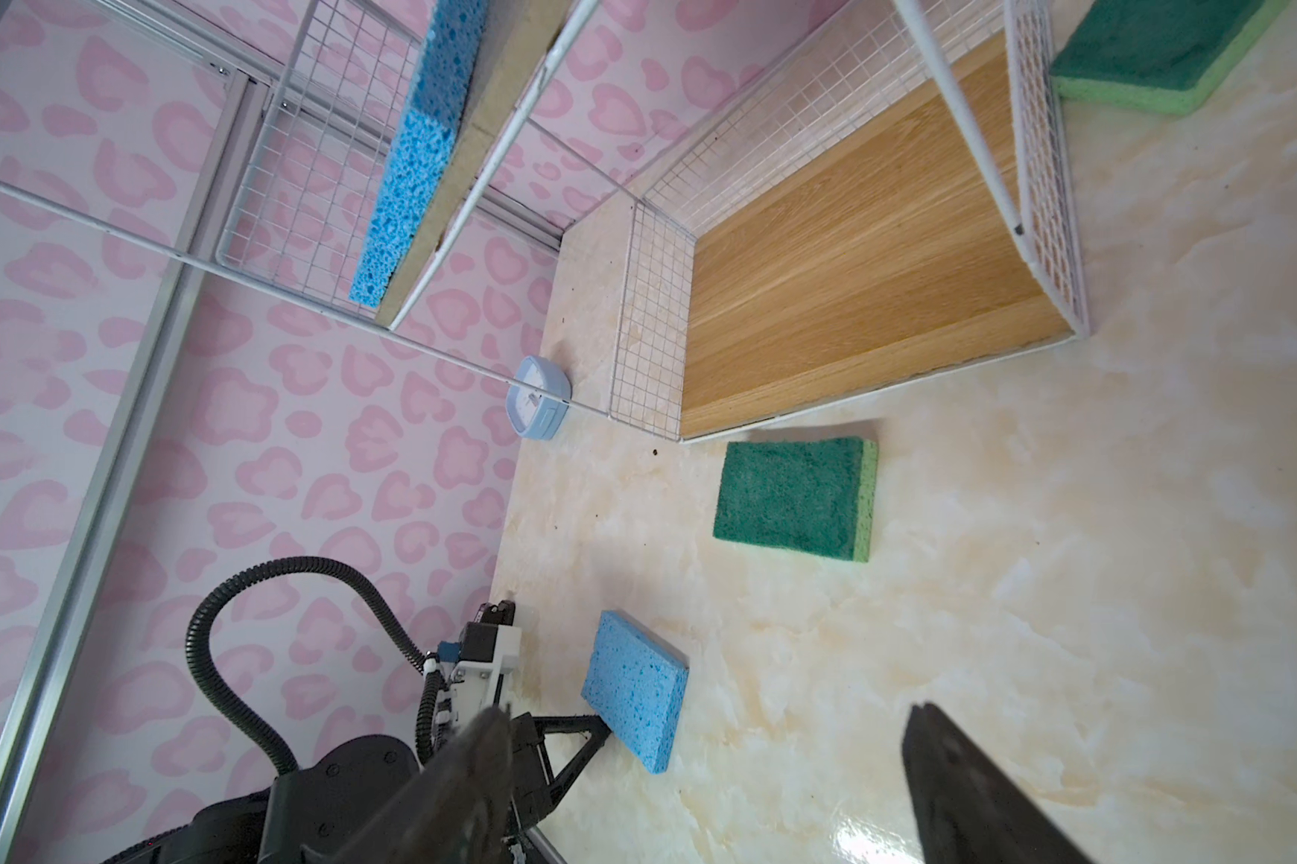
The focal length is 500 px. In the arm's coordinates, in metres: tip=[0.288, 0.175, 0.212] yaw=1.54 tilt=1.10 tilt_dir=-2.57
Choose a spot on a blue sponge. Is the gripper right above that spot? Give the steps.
Blue sponge: at (422, 147)
Going straight down, the gripper lands at: (1046, 689)
Error right in the picture ≈ -0.088 m
Error up in the picture ≈ 0.170 m
Picture right, in the arm's axes = (cos(yaw), sin(yaw)) = (cos(1.54), sin(1.54)) = (0.031, 1.000)
Picture up, in the arm's axes = (-sin(yaw), cos(yaw)) = (-1.000, 0.031)
Move = error right × picture right + error up × picture up = -0.088 × (0.031, 1.000) + 0.170 × (-1.000, 0.031) = (-0.173, -0.083) m
New position = tip + move = (0.288, 0.175) + (-0.173, -0.083) = (0.115, 0.092) m
Distance to move = √((-0.173)² + (-0.083)²) = 0.192 m
Lined up (within 0.02 m)? 0.192 ≥ 0.02, so no
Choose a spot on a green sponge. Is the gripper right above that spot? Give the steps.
Green sponge: at (795, 491)
Going straight down, the gripper lands at: (1046, 689)
Error right in the picture ≈ -0.114 m
Error up in the picture ≈ 0.105 m
Picture right, in the arm's axes = (cos(yaw), sin(yaw)) = (cos(1.54), sin(1.54)) = (0.031, 1.000)
Picture up, in the arm's axes = (-sin(yaw), cos(yaw)) = (-1.000, 0.031)
Move = error right × picture right + error up × picture up = -0.114 × (0.031, 1.000) + 0.105 × (-1.000, 0.031) = (-0.109, -0.111) m
New position = tip + move = (0.288, 0.175) + (-0.109, -0.111) = (0.179, 0.064) m
Distance to move = √((-0.109)² + (-0.111)²) = 0.156 m
Lined up (within 0.02 m)? 0.156 ≥ 0.02, so no
